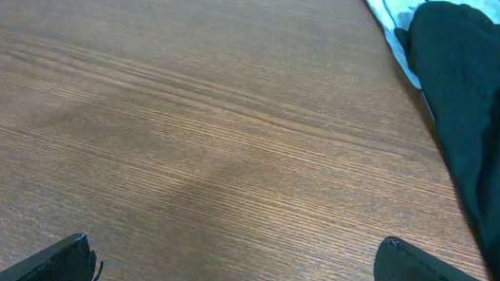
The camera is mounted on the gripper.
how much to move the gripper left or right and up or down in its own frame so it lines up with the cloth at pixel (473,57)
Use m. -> 0.224 metres right, 0.022 metres up
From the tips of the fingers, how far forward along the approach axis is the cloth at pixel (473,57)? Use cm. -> Approx. 22.1 centimetres
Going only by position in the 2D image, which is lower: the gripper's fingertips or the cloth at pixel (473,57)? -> The gripper's fingertips
